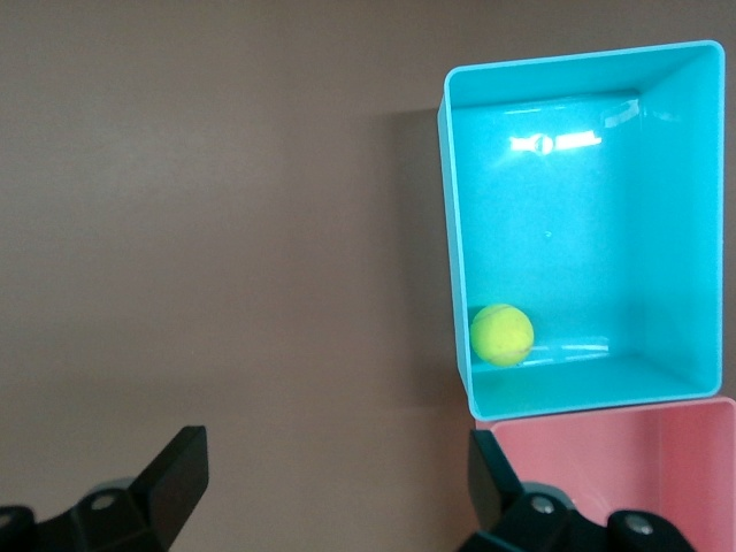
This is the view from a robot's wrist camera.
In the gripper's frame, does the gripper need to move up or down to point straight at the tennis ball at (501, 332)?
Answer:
down
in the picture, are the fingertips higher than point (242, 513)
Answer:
yes
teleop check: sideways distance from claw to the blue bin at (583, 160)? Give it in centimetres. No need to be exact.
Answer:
right by 25
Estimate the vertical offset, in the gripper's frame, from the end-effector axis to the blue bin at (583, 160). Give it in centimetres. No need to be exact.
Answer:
up by 15
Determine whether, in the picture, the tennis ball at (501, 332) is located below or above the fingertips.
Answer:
above
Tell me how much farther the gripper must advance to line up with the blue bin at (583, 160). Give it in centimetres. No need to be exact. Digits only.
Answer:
34
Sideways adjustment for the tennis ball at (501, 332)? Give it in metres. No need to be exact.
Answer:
right by 0.15
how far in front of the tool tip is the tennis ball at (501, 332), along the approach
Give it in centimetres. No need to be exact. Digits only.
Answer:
28
